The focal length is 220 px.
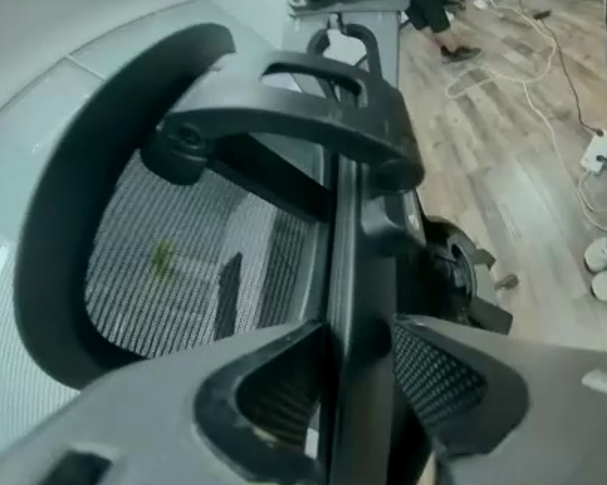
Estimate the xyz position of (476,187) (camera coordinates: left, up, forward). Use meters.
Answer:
(-0.839, 0.256, 0.875)

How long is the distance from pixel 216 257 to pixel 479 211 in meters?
1.369

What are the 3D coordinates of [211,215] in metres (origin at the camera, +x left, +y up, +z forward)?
(0.543, 0.148, 1.301)

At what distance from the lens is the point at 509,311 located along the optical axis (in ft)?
2.117

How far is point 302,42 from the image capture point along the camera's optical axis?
5.71 inches

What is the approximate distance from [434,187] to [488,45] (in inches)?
49.98

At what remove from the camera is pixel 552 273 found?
53.0 cm

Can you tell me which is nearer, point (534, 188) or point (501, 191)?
point (534, 188)

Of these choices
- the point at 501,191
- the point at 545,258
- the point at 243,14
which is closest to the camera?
the point at 545,258

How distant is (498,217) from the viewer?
0.758m

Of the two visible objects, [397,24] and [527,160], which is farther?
[527,160]

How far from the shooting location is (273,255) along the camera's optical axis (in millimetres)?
770

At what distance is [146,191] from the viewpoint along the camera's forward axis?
109.5cm

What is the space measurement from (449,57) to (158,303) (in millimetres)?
2521

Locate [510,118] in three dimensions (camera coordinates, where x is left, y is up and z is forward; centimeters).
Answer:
(-105.4, 62.5, 74.7)

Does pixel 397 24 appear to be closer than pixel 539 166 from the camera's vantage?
Yes

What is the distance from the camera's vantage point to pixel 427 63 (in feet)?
4.652

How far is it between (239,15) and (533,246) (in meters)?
3.777

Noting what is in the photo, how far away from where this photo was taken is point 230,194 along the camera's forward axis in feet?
4.669

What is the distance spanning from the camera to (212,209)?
131.7cm

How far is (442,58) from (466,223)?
1.550 meters

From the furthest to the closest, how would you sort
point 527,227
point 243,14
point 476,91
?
point 243,14 > point 476,91 > point 527,227

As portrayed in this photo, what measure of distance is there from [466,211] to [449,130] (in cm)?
58.0
